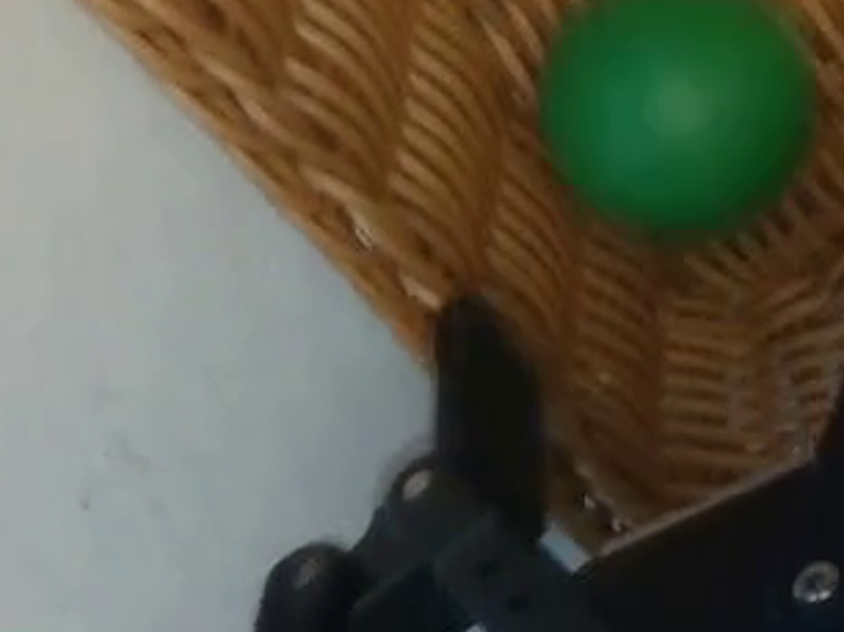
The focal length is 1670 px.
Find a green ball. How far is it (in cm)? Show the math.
Location: (679, 92)
Edge pixels: (593, 0), (766, 208)
Apparent size = sqrt((766 - 593)^2 + (208 - 0)^2) = 271 px
Actual size ≈ 4.5 cm
Depth = focal length * actual size / apparent size = 1670 * 4.5 / 271 = 27.7 cm
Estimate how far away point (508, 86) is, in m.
0.296
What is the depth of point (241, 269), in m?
0.332
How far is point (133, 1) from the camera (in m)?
0.234
